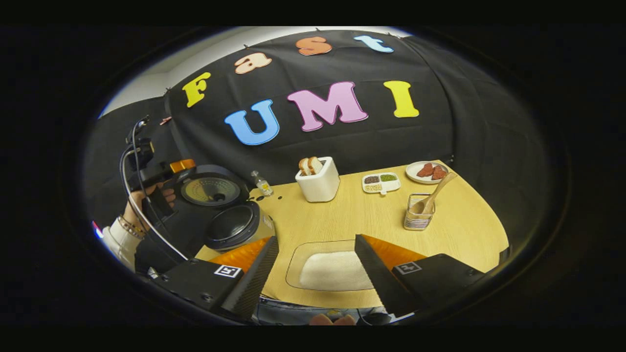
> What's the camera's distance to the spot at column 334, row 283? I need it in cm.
~29.4 centimetres
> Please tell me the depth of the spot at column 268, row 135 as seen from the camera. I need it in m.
~0.784 metres
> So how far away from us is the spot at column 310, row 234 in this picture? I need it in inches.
~19.4 inches
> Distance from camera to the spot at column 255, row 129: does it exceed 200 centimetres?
no
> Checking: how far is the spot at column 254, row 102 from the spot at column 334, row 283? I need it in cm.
~97.1 centimetres
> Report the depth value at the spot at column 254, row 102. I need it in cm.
~64.4 centimetres
